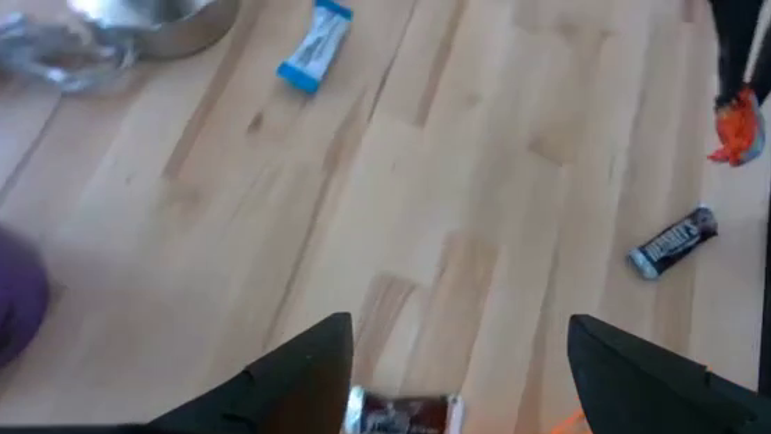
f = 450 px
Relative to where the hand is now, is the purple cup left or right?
left
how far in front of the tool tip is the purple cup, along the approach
0.141 m
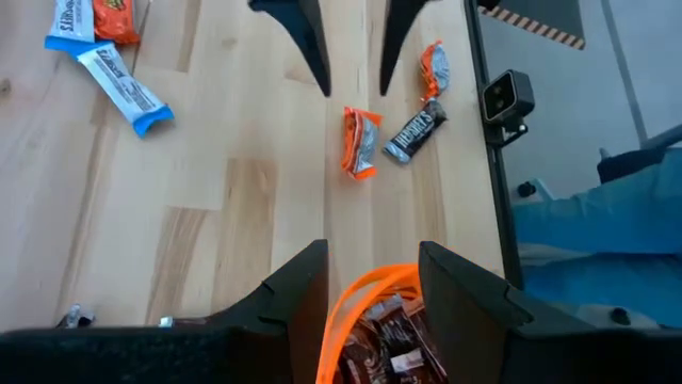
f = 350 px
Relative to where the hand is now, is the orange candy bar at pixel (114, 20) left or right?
left
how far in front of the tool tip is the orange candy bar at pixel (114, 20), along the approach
0.230 m
